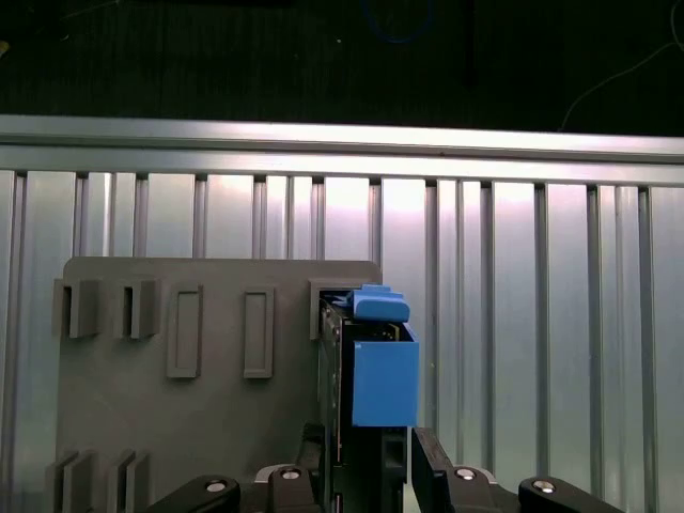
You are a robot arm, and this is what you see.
- How far off is the disk at (377,370) from the point at (247,53)?
(a) 117 cm
(b) 32 cm
(c) 61 cm
(d) 17 cm
- a
- Check if the point at (247,53) is closer to camera than the disk at (377,370).
(a) No
(b) Yes
- a
- How far is the point at (462,124) away from the point at (155,189)?
(a) 103 cm
(b) 63 cm
- a
- Which one's nearer, the point at (498,341) or the point at (216,19)?
(a) the point at (498,341)
(b) the point at (216,19)
- a
- Find out if the point at (462,124) is farther than 80 cm from the camera
(a) No
(b) Yes
- b
